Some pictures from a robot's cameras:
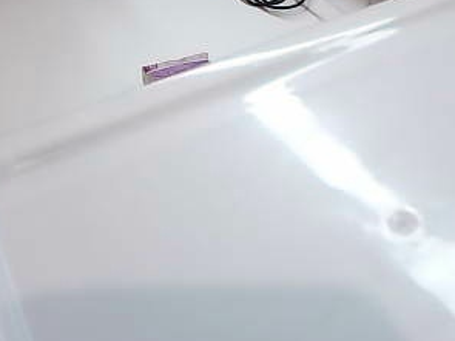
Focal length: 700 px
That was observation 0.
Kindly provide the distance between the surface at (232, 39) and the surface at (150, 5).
~101 mm
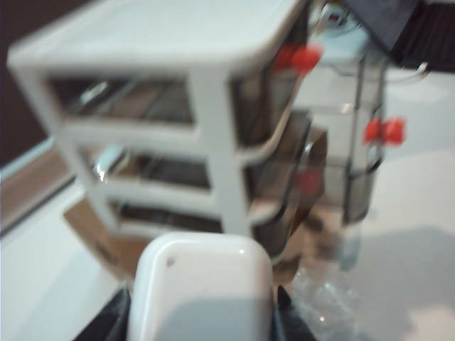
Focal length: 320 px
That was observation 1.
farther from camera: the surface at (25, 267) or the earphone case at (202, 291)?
The surface at (25, 267)
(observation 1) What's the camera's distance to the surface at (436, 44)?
~612 mm
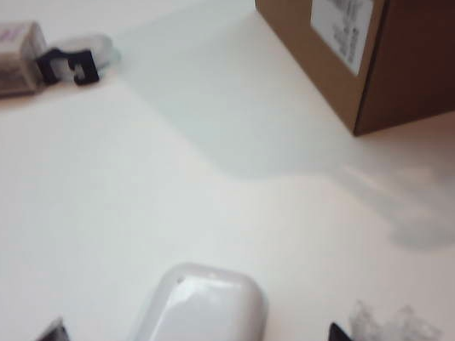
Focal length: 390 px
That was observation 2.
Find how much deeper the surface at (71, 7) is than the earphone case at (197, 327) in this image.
~234 mm
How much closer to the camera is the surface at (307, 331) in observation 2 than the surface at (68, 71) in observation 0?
450 mm
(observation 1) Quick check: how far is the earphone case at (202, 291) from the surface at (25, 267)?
~419 mm
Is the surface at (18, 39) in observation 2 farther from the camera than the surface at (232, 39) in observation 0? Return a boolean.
False
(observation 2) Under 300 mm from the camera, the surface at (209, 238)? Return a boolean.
True
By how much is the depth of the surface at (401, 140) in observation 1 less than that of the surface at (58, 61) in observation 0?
408 mm
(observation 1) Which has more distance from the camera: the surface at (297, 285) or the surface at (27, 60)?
The surface at (297, 285)
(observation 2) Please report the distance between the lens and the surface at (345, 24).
~206 mm
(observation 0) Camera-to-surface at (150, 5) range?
~665 mm
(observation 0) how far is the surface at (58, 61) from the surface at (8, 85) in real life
~46 mm
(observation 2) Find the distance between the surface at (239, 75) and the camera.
~278 mm
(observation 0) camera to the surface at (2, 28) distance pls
~658 mm
